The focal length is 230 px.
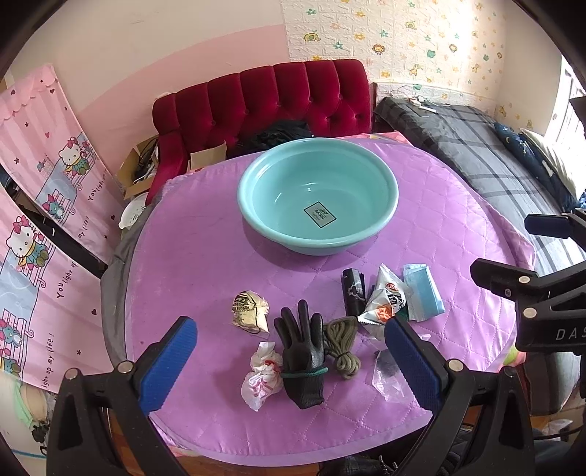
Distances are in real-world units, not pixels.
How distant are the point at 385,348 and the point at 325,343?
9.4 centimetres

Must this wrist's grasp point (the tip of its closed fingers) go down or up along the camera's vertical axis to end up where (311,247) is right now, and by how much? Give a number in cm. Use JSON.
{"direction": "up", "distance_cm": 4.2}

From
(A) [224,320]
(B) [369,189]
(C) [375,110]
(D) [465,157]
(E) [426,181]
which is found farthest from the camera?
(C) [375,110]

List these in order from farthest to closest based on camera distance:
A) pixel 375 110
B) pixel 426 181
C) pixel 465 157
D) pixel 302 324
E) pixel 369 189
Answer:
1. pixel 375 110
2. pixel 465 157
3. pixel 426 181
4. pixel 369 189
5. pixel 302 324

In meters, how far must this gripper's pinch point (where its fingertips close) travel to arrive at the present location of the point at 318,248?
0.17

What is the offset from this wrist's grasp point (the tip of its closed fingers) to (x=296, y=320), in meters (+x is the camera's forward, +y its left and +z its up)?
(0.202, -0.012, -0.067)

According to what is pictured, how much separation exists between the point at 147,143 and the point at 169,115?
0.33m

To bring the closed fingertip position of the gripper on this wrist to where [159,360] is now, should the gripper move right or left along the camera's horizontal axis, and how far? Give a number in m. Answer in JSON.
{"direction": "left", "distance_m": 0.052}

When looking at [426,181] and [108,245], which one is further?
[108,245]

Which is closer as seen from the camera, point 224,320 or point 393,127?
point 224,320

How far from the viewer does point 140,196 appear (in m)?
1.01

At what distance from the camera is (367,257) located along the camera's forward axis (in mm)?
372

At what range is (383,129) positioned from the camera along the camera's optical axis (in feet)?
4.11

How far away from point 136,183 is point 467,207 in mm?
1442

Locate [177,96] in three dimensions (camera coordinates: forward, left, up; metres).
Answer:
(0.892, 0.607, 0.852)

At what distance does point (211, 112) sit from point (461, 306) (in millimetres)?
1287

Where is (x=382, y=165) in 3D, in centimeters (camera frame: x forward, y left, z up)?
(35.8, -16.8, 15.8)

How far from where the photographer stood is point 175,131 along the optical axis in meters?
0.99

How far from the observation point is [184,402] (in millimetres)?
271

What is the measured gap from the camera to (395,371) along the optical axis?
0.884 feet

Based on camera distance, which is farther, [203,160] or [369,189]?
[203,160]

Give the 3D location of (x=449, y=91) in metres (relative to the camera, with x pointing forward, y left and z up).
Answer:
(1.051, -1.234, 1.244)

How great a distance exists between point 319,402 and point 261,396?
0.07 meters

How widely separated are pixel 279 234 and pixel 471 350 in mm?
365

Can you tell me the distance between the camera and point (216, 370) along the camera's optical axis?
30.0 cm

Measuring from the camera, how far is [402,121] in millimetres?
1035

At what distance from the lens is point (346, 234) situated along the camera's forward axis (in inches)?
15.66
